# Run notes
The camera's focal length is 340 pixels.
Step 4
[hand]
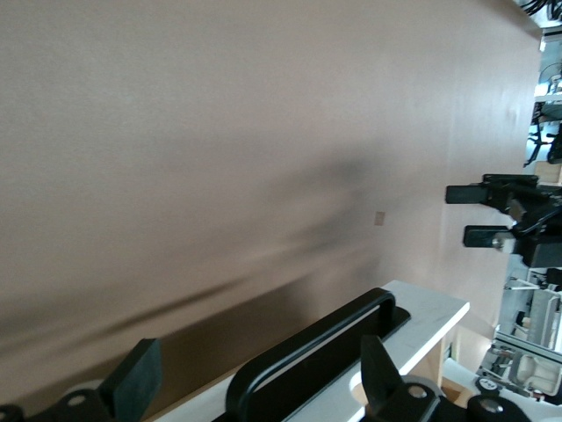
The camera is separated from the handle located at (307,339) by 9 in.
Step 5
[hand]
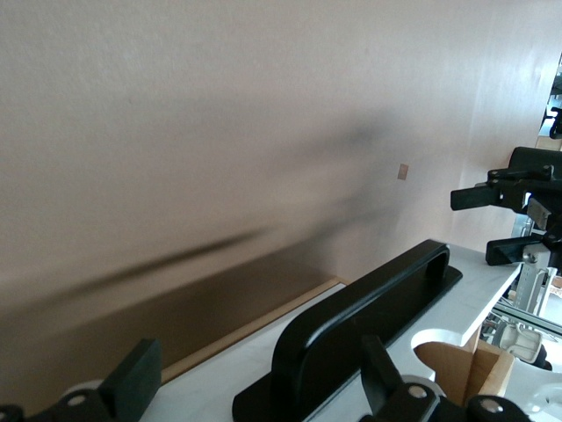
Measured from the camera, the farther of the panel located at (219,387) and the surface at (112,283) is the surface at (112,283).
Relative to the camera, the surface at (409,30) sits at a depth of 17 in.
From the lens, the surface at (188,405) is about 6 in away.
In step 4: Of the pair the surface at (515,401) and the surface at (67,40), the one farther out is the surface at (515,401).
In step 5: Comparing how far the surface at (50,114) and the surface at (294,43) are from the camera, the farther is the surface at (294,43).
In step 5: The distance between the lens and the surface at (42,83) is 7 in.
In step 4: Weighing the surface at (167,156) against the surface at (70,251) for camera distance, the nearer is the surface at (70,251).
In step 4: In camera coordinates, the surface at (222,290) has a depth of 14 in.
